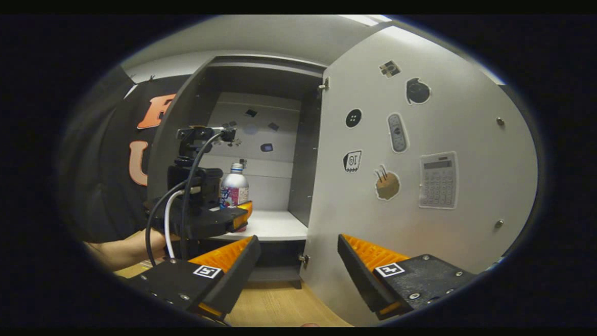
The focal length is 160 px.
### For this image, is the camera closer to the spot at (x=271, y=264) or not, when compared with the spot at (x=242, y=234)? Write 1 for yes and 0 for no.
0

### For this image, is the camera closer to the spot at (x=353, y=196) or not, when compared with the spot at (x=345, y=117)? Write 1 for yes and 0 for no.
1

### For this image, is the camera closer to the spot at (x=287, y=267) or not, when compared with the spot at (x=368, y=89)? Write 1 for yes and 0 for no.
0

